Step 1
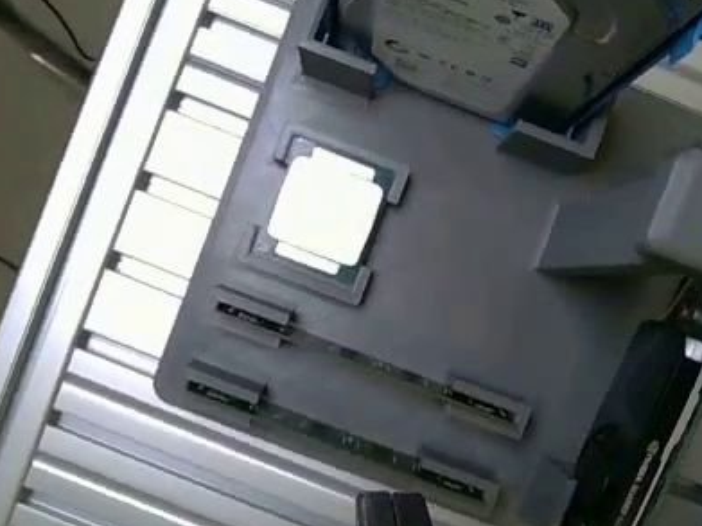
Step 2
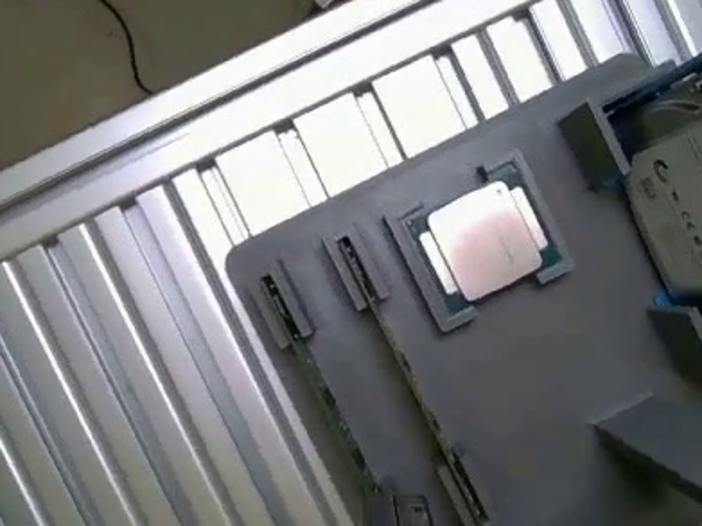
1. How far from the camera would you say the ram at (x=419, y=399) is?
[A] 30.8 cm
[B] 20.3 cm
A
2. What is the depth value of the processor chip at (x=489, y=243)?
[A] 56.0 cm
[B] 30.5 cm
B
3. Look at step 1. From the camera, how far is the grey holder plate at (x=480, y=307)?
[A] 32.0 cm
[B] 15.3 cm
A
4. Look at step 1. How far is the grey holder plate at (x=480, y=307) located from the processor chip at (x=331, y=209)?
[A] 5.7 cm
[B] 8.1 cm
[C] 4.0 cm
B
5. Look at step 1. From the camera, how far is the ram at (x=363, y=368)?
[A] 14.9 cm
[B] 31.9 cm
B
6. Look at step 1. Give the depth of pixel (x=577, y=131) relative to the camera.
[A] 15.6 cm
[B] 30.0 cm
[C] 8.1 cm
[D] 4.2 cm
B
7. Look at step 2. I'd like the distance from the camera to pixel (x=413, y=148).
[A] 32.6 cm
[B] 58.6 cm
A
